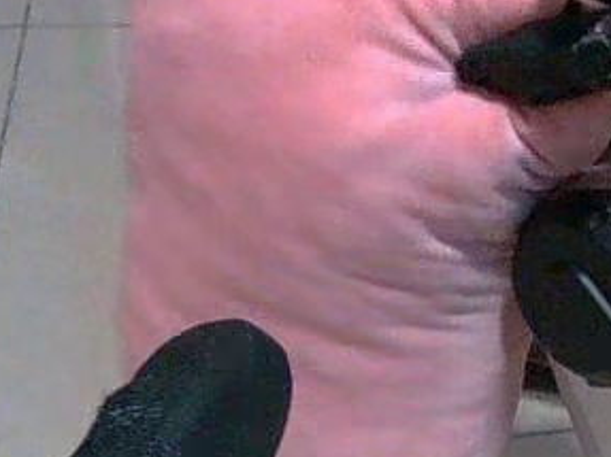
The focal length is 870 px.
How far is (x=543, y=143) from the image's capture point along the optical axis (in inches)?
13.98

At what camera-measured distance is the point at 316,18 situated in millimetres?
378

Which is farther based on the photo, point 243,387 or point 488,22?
point 488,22

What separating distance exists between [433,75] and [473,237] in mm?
74

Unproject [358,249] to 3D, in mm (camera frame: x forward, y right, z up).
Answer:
(401, 25, -10)

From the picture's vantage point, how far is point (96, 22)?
93.5 cm

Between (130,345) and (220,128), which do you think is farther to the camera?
(130,345)

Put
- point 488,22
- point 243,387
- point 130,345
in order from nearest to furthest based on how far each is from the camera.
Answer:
1. point 243,387
2. point 488,22
3. point 130,345

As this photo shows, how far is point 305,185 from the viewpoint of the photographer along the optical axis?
15.70 inches

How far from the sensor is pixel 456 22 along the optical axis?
0.36 m

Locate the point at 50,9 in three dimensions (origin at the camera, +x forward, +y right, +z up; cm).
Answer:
(94.5, -25.5, 22.0)

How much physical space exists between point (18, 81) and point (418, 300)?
0.59 meters

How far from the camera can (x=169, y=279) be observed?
1.584 feet

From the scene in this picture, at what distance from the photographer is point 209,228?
44.6 centimetres

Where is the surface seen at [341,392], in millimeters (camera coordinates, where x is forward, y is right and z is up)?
(460, 20, -88)

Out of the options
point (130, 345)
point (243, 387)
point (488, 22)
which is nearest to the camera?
point (243, 387)

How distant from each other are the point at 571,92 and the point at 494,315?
5.50 inches

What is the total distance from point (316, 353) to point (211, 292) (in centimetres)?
6.4

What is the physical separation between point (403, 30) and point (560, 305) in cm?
13.4

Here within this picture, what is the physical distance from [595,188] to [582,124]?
0.03 m

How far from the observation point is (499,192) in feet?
1.21

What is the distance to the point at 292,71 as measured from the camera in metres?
0.39

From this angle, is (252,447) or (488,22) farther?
(488,22)
